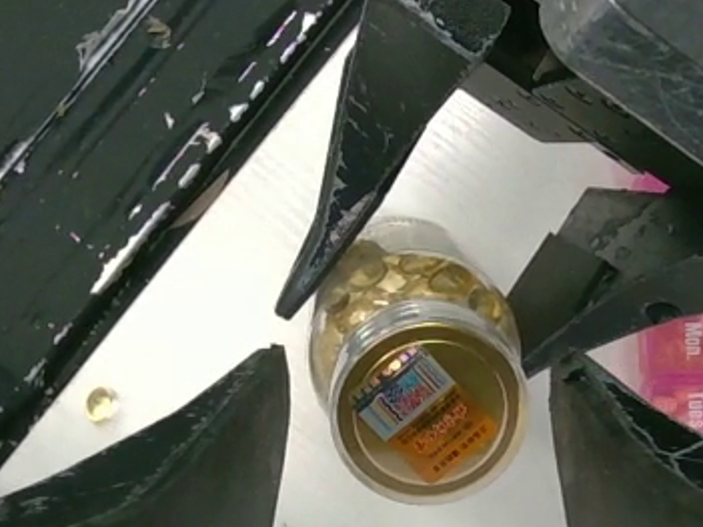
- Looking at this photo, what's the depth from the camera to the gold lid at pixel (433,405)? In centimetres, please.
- Depth: 14.9cm.
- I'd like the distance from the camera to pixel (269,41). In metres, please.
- Estimated at 0.340m.
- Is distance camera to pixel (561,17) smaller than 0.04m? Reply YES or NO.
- NO.
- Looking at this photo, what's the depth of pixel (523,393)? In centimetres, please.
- Close to 15.2cm.
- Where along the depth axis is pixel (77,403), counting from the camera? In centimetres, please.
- About 33.2cm.
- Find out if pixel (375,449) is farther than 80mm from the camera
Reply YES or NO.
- YES.
